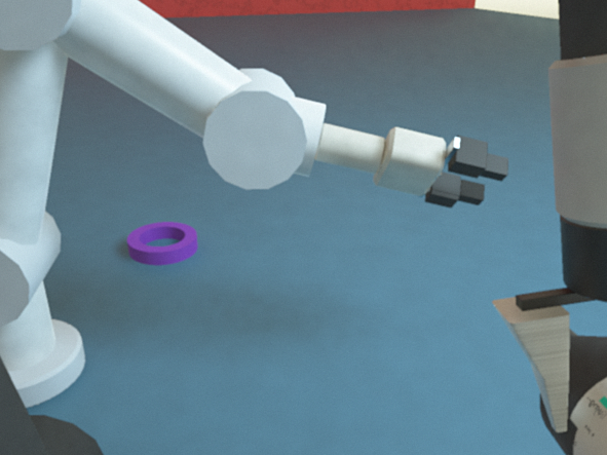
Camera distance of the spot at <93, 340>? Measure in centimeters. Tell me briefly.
Somewhere near 75.4 cm.
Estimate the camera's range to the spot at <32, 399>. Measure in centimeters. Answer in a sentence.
Its depth is about 63.7 cm.
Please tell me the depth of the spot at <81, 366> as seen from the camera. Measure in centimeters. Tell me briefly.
69.3 cm, roughly.
